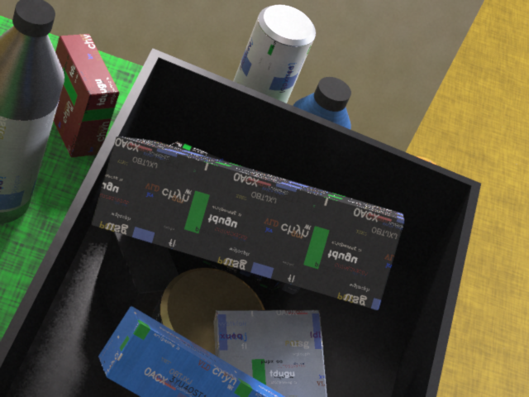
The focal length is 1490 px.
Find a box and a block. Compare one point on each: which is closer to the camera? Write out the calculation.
Box: pixel (249, 220), depth ≈ 103.3 cm
Block: pixel (134, 275), depth ≈ 115.3 cm
Depths: 103.3 < 115.3
Closer to the camera: box
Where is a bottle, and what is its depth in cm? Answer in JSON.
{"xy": [26, 102], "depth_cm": 113.4}
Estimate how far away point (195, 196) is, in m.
1.036
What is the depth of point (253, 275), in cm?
122.9
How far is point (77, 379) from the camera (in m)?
1.144
